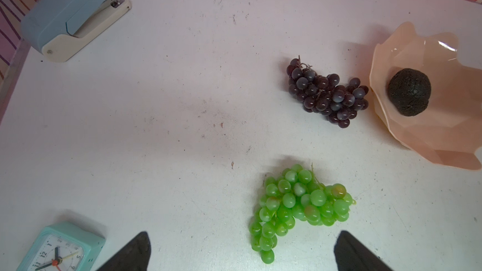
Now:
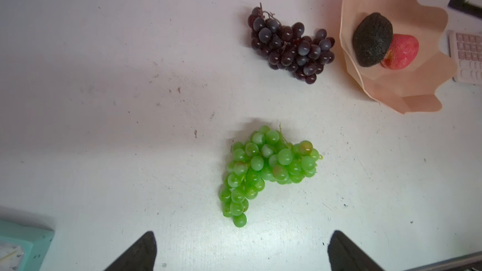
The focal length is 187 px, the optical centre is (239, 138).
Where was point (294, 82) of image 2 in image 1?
[327, 125]
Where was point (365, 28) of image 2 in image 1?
[400, 79]
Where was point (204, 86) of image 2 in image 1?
[243, 123]
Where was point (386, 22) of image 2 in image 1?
[424, 77]
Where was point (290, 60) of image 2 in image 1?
[324, 105]
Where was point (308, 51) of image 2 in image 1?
[342, 99]
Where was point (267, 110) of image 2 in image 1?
[299, 149]
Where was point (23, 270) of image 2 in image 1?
[79, 270]
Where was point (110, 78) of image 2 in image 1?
[168, 111]
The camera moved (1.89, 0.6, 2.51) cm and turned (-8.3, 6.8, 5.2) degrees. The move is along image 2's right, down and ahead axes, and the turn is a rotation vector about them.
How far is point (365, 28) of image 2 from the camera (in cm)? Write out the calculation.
Match in image 1: (400, 79)
Lens distortion: small, but non-square pixels can throw off triangulation
Estimated depth ≈ 33.6 cm
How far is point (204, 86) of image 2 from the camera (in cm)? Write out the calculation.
Match in image 1: (243, 123)
Lens distortion: small
Corrected for the turn = (243, 123) rotated by (8.3, -6.8, -5.2) degrees = (218, 96)
Disparity in x = 218 - 204 = 14 px
Pixels from centre = 218 - 239 = -21 px
Depth = (focal length * move right - pixels from centre * move ahead) / disparity = (187 * 1.89 - (-21) * 2.51) / 14 = (353.43 - (-52.71)) / 14 = 406.14 / 14 = 29.0 cm
